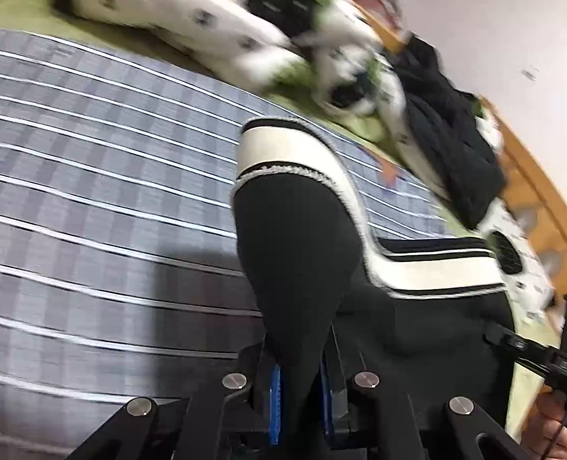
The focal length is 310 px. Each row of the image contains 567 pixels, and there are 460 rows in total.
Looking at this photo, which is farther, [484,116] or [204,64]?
[484,116]

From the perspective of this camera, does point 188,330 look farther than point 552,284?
No

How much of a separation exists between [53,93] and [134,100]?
10.8 centimetres

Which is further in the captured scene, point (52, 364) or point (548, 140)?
point (548, 140)

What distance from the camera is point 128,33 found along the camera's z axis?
419 mm

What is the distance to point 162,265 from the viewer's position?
0.24 metres

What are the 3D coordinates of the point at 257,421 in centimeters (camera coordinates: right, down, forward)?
(-0.7, 4.7, 6.6)

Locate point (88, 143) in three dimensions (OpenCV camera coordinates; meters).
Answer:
(-0.197, -0.089, 0.261)

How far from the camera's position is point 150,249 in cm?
24.4

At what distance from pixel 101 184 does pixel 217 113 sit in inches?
8.44

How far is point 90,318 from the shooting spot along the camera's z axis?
181 millimetres

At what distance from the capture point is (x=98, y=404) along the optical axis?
0.491 feet

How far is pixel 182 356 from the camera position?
207 mm

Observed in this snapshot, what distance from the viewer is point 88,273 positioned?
0.20 metres

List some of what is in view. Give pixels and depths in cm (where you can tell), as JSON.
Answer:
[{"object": "grey checked bedsheet", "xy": [51, 194], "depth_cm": 20.9}, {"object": "white waistband", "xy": [282, 148]}, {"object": "dark jacket", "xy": [448, 144], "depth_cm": 76.7}]

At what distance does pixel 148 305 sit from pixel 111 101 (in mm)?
252

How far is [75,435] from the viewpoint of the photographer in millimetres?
127

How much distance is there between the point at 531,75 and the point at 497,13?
0.55 meters
